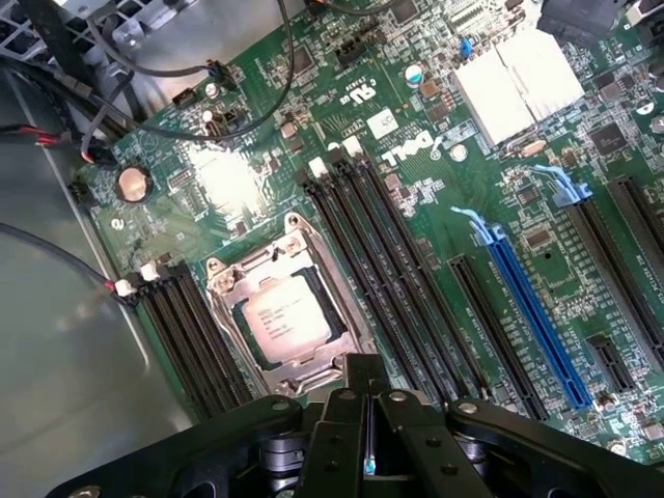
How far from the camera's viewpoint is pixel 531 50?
0.184 meters

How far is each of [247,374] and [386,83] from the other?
180 millimetres

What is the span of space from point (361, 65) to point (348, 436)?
0.186m

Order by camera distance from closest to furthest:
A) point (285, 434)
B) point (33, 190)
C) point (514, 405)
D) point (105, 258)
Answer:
point (285, 434) → point (514, 405) → point (33, 190) → point (105, 258)

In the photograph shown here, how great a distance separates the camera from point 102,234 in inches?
10.15

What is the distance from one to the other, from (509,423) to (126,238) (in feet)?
0.779

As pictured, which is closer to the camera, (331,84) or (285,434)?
(285,434)

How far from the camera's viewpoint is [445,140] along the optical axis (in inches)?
8.08

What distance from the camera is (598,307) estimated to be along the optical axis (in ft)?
0.640

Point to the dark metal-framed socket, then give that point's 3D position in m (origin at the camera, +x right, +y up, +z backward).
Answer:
[225, 307], at (-0.062, -0.031, -0.238)

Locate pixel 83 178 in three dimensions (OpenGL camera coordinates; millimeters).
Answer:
(-158, 48, -257)

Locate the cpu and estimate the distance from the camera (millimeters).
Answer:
(282, 321), 224 millimeters

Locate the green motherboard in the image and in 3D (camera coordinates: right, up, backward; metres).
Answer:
(436, 198), at (0.054, 0.028, -0.208)

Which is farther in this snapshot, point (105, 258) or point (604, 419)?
point (105, 258)

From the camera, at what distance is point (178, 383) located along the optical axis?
0.253m

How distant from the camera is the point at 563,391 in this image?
20.1 cm

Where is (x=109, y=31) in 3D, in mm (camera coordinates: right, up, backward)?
(-135, 135, -245)

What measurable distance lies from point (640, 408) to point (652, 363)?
2.3 cm

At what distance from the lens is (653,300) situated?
18.8 centimetres

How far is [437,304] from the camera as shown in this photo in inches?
8.16
